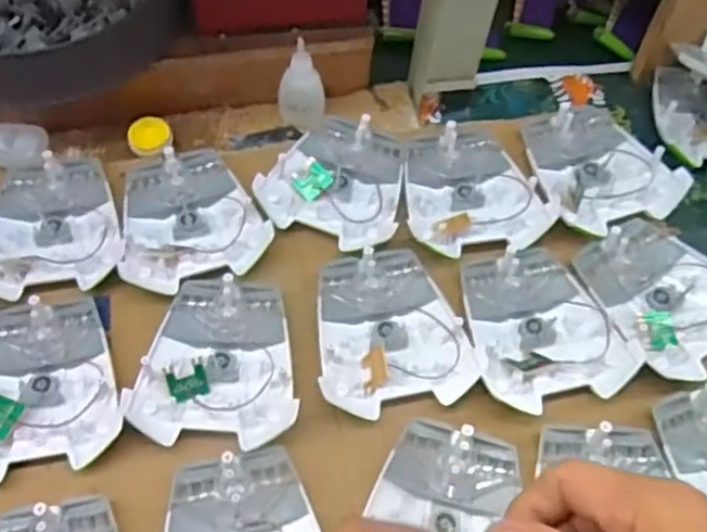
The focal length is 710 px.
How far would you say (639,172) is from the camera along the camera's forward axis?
53.2 cm

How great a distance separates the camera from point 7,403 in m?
0.419

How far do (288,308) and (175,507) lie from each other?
144 mm

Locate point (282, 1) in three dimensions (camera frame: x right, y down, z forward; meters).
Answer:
(-0.053, -0.197, 0.522)

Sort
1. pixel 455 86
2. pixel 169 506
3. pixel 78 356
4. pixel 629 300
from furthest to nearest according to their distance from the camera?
pixel 455 86, pixel 629 300, pixel 78 356, pixel 169 506

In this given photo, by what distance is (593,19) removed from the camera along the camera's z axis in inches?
25.06

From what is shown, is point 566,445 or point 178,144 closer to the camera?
point 566,445

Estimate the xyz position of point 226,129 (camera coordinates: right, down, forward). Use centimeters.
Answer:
(-10.1, -10.8, 55.6)

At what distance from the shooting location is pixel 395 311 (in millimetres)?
475

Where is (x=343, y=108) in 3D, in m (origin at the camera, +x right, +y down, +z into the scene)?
(-0.009, -0.129, 0.578)

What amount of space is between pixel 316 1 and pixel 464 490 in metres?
0.356

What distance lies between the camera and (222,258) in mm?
475

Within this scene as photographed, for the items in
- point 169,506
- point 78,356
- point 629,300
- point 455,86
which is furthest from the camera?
point 455,86

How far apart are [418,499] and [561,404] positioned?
0.107 metres

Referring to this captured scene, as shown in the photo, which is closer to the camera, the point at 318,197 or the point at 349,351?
the point at 349,351

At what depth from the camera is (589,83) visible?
598 millimetres

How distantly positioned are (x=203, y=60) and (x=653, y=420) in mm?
393

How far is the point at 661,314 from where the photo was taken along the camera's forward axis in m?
0.482

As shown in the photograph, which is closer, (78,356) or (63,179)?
(78,356)

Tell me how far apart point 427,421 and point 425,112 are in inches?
9.95

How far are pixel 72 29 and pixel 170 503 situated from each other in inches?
12.48

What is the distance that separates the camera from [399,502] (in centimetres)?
41.6

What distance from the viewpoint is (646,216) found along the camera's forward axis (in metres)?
0.516
